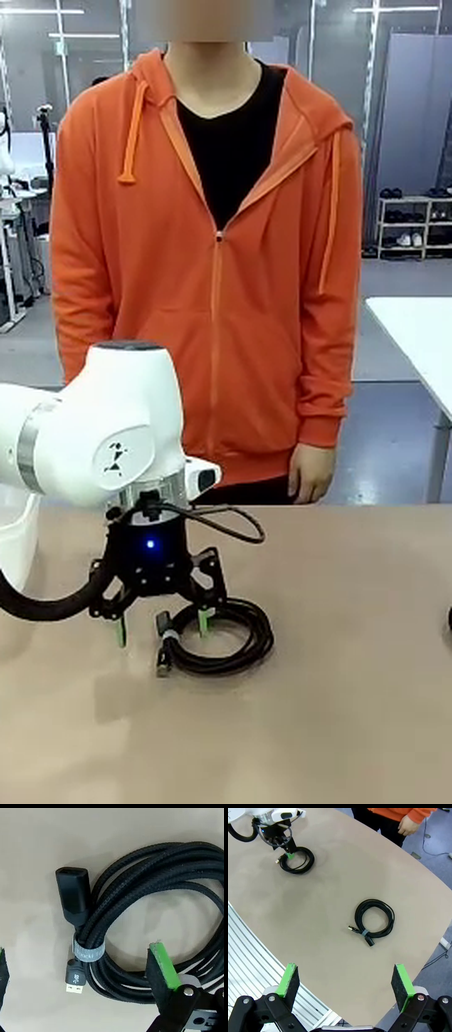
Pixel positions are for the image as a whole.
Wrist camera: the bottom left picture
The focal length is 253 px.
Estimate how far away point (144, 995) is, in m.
0.171
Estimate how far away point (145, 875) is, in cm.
12.9
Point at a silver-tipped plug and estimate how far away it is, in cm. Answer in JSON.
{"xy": [74, 981], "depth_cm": 16.5}
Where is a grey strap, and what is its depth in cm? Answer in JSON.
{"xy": [86, 951], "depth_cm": 14.2}
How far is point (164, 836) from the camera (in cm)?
13.5
